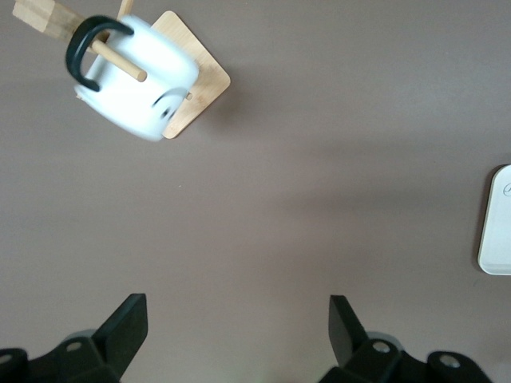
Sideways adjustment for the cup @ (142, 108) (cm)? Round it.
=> 9 cm to the left
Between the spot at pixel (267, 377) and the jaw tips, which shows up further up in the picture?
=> the jaw tips
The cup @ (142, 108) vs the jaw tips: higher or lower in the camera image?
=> higher
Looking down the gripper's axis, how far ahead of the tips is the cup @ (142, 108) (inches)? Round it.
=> 5 in
